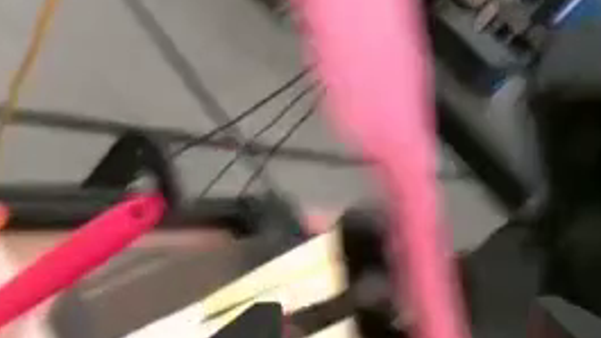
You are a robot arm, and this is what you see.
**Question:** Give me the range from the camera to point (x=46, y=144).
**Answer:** 207.6 cm

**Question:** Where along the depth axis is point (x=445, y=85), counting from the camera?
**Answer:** 88.6 cm

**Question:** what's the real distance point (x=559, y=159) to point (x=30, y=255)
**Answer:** 31.8 cm

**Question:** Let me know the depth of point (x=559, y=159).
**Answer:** 21.3 cm

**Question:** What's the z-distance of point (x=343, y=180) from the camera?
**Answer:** 327.3 cm

